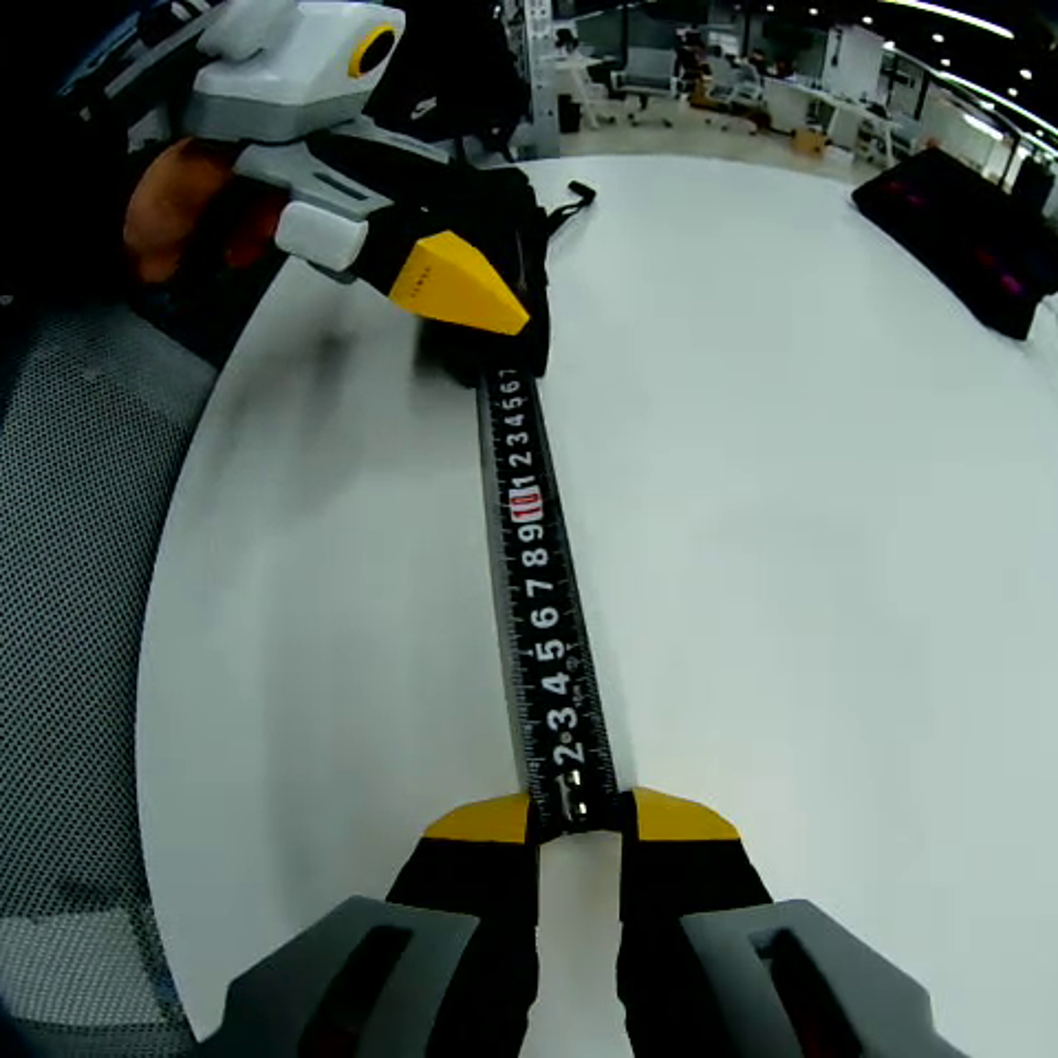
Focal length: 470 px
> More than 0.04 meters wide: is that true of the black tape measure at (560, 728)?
nope
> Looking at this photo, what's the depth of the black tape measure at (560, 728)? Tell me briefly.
The black tape measure at (560, 728) has a depth from the camera of 114 millimeters.
